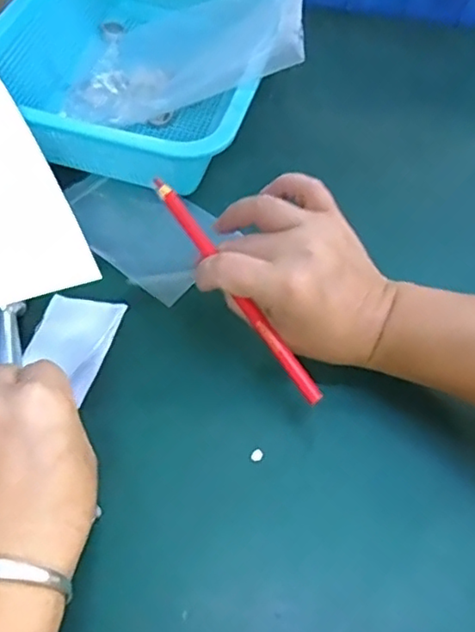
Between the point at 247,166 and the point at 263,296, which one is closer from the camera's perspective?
the point at 263,296

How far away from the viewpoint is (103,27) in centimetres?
53.5

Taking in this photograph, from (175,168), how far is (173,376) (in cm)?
14.0

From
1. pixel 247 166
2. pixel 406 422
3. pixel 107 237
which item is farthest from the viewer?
pixel 247 166

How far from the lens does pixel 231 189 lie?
487 mm

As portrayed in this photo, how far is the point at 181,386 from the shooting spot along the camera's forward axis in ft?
1.22

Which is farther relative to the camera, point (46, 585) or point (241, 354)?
point (241, 354)

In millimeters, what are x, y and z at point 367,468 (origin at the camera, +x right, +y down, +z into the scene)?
(76, 89, 358)

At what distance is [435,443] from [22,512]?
0.778 feet

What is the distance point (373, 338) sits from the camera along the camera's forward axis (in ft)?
1.11

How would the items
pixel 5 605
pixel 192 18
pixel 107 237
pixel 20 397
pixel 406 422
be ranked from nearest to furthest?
1. pixel 5 605
2. pixel 20 397
3. pixel 406 422
4. pixel 107 237
5. pixel 192 18

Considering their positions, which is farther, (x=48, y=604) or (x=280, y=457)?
(x=280, y=457)

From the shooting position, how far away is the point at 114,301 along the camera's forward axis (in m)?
0.40

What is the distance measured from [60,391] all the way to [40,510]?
54 mm

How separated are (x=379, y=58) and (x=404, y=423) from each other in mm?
368

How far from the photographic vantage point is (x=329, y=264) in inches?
13.03

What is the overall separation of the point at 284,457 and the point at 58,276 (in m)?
0.17

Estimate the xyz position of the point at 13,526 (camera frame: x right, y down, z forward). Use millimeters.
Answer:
(-90, 84, 247)

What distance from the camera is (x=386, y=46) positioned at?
1.897ft

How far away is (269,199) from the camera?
0.35 metres

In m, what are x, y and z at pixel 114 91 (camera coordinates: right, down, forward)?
(-0.101, -0.185, 0.496)

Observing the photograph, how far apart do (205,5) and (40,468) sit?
46.5 centimetres

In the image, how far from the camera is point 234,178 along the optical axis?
487 millimetres
